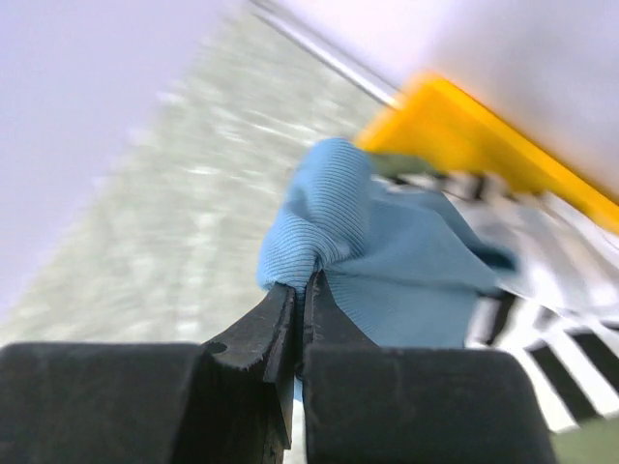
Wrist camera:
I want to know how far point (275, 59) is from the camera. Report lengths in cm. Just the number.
49.5
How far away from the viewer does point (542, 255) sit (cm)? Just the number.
31.1
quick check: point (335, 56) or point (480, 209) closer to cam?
point (480, 209)
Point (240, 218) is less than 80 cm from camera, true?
Yep
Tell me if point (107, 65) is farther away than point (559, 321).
Yep
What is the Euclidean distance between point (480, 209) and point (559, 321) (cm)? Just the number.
11.3
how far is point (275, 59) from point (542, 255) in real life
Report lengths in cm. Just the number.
38.9
